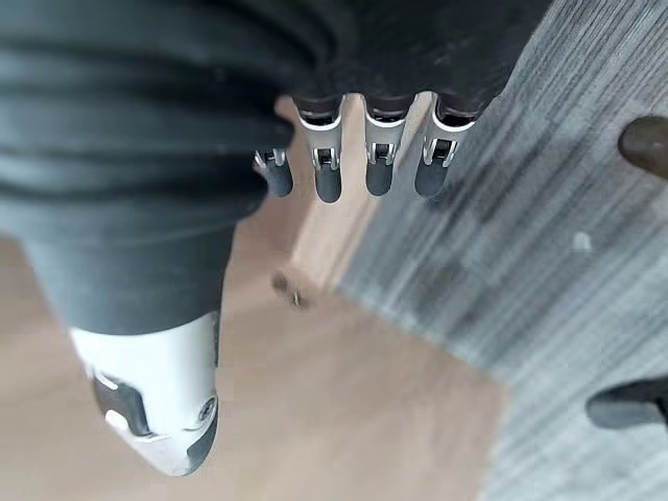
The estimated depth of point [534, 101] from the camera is 513 millimetres.
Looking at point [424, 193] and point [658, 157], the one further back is point [658, 157].
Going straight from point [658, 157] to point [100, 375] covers 661 millimetres.
